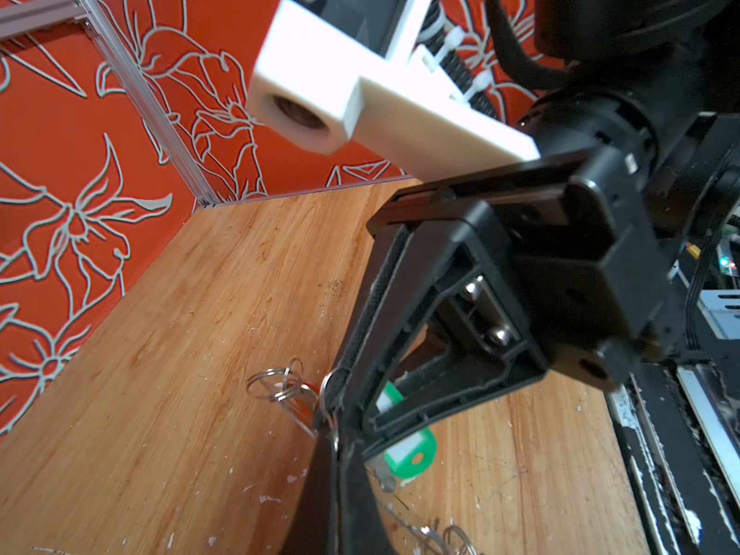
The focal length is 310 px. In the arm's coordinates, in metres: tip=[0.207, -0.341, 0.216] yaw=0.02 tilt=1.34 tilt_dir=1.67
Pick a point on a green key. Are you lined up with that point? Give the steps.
Green key: pixel (409, 454)
Where the gripper would land if lowered straight down: below the image
Offset right in the image ~ 0.017 m
Offset up in the image ~ 0.009 m
Image right, in the arm's axes = (cos(yaw), sin(yaw)) = (cos(0.02), sin(0.02)) = (1.000, 0.020)
Image up, in the arm's axes = (-sin(yaw), cos(yaw)) = (-0.020, 1.000)
Move = offset right * image right + offset up * image up = 0.017 * (1.000, 0.020) + 0.009 * (-0.020, 1.000) = (0.017, 0.009) m
Goal = tip + move = (0.207, -0.341) + (0.017, 0.009) = (0.224, -0.332) m
Length of the move = sqrt(0.017**2 + 0.009**2) = 0.019 m
Lined up (within 0.02 m)? 0.019 < 0.02, so yes
